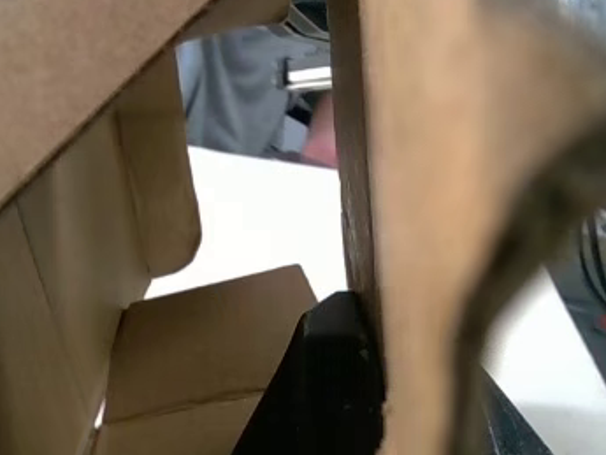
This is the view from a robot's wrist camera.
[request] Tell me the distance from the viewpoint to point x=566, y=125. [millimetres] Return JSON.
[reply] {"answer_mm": 40}
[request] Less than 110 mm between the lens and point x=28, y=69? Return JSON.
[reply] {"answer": true}
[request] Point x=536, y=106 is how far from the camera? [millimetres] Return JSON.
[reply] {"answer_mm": 43}
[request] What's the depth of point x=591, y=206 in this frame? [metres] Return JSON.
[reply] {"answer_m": 0.047}
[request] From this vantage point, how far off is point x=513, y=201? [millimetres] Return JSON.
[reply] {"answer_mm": 46}
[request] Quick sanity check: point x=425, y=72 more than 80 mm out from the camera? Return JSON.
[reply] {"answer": false}
